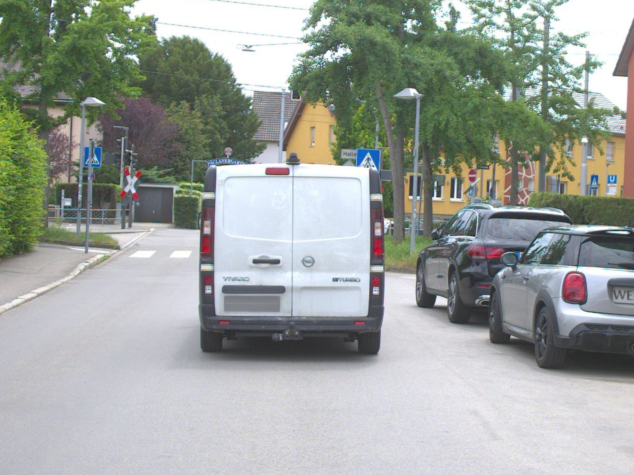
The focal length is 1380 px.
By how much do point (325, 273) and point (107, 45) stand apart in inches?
1104

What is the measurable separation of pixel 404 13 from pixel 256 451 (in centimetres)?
2768

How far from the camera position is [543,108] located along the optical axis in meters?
51.1

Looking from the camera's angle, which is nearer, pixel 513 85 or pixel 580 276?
pixel 580 276

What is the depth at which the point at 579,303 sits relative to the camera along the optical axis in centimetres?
1296

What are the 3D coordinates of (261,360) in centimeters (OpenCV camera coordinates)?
(-54, 119, 1340)

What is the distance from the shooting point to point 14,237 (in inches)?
1117

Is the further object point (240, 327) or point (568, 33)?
point (568, 33)

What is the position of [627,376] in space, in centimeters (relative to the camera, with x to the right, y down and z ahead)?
(303, 134, 1336)

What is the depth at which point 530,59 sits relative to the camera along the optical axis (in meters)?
47.2

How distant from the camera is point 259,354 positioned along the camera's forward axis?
13957 mm

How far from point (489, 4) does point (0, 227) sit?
1122 inches

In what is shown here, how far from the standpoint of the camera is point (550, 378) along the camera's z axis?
41.8 feet

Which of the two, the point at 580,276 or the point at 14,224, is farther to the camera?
the point at 14,224

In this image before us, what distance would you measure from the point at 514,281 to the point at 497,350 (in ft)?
2.90

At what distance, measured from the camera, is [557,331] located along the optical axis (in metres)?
13.3

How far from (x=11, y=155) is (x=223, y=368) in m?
15.2

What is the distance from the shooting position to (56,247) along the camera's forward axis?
1391 inches

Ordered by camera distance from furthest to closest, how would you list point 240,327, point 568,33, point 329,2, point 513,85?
1. point 568,33
2. point 513,85
3. point 329,2
4. point 240,327

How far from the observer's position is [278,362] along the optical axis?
13282mm

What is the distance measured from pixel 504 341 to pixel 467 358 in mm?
1862

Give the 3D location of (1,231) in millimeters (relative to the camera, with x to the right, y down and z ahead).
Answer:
(-5985, -106, 26184)

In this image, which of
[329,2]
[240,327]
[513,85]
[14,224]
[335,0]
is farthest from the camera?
[513,85]
